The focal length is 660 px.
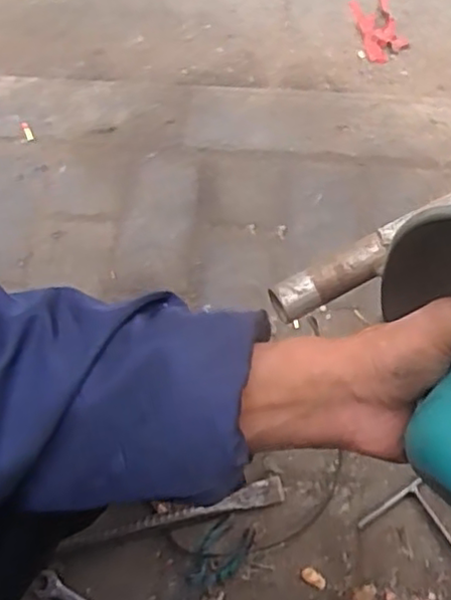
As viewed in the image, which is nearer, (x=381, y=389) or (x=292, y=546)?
(x=381, y=389)

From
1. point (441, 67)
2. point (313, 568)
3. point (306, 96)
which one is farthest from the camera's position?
point (441, 67)

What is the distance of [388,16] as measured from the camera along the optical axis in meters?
1.344

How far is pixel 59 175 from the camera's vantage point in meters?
1.099

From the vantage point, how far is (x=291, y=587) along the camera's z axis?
895 mm

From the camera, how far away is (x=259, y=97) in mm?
1112

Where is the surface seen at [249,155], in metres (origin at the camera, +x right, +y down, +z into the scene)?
(0.039, -0.241, 1.081)

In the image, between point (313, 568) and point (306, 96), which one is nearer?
point (313, 568)

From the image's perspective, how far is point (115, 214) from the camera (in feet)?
3.499

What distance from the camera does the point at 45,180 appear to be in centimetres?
109.5

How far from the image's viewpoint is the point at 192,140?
1103 millimetres

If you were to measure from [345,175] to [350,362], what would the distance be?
2.613 feet

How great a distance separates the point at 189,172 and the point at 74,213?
19.9cm

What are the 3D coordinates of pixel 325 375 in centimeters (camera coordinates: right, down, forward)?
(5.4, 4.0, 35.5)

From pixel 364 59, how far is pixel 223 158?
1.558ft

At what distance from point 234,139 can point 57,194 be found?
12.04 inches

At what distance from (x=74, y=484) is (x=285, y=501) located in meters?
0.593

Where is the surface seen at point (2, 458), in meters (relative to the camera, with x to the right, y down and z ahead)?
(-0.116, 0.082, 0.354)

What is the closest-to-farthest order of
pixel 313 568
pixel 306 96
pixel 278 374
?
pixel 278 374, pixel 313 568, pixel 306 96

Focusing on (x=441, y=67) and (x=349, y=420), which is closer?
(x=349, y=420)

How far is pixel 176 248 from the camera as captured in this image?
3.401 ft

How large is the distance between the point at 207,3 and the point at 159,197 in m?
0.600

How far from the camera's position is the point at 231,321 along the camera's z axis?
37.3 centimetres
